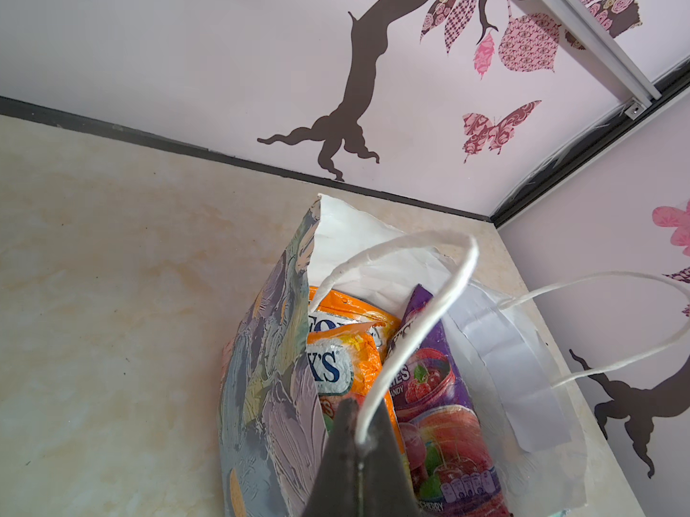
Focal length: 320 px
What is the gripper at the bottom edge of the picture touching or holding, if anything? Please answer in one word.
Handle
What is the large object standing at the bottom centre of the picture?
It is an open gift bag with white handles.
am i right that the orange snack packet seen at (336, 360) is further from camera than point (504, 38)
nope
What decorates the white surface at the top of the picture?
It is decorated with a dark tree design, pink patterned leaves and a butterfly.
